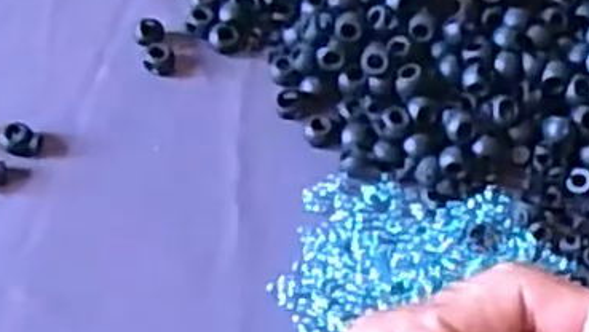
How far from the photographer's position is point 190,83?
1.689ft

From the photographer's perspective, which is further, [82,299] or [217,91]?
[217,91]

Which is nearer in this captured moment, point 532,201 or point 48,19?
point 532,201

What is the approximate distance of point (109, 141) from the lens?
49.9cm

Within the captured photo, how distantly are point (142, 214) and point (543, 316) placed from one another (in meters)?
0.243

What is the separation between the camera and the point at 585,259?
460mm

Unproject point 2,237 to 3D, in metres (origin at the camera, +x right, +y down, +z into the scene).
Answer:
(-0.133, 0.032, 0.470)

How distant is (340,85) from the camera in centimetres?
49.9

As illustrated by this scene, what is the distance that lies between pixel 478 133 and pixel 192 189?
13.6 centimetres

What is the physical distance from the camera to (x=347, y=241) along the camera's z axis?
1.533ft

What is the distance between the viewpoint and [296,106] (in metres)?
0.499

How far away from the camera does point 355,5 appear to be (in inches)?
19.90

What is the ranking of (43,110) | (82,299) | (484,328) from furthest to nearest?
(43,110) → (82,299) → (484,328)

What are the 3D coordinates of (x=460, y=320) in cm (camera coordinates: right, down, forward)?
(4.5, 4.2, 27.6)

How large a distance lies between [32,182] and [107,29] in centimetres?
9.5

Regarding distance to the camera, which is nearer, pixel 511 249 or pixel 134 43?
pixel 511 249

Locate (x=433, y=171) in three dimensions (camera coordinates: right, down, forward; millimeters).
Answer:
(65, 3, 484)

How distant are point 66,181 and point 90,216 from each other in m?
0.023

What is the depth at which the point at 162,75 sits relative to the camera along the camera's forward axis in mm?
516

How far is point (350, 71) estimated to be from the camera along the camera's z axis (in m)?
0.494

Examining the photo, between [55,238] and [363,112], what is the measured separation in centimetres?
15.6

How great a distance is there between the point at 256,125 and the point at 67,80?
9.8 centimetres

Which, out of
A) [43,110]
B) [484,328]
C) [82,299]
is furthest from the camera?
[43,110]
